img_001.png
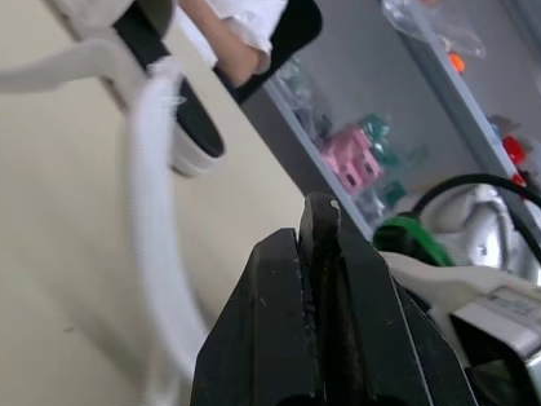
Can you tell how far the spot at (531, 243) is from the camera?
25.3 cm from the camera.
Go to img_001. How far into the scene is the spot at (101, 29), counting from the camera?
Maybe 31.5 cm.
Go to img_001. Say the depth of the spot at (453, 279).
The spot at (453, 279) sits about 18.8 cm away.
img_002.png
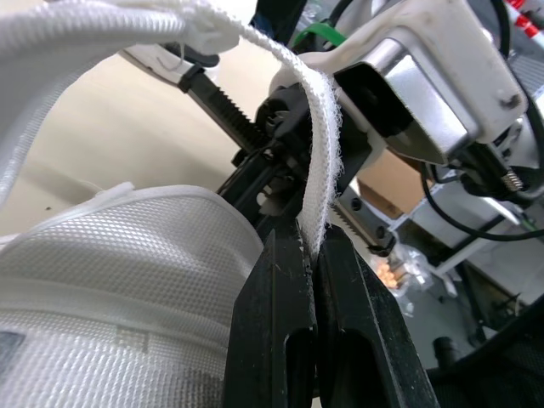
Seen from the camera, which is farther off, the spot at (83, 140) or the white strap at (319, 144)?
The spot at (83, 140) is the farther one.
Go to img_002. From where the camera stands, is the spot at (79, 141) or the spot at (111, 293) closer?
The spot at (111, 293) is closer to the camera.
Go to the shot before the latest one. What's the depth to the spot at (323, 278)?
8.2 cm from the camera.
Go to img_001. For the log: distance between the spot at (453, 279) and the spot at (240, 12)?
Approximately 100.1 cm.
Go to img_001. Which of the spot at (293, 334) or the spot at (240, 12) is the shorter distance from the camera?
The spot at (293, 334), I think.
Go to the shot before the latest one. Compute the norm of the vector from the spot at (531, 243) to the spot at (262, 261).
Somewhere around 21.9 cm.
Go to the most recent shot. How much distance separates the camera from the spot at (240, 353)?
Around 5.6 cm.
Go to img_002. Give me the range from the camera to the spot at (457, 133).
About 9.0 cm from the camera.
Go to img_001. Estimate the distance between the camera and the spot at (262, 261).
It's about 7.9 cm away.
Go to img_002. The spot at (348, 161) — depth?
About 13.1 cm.
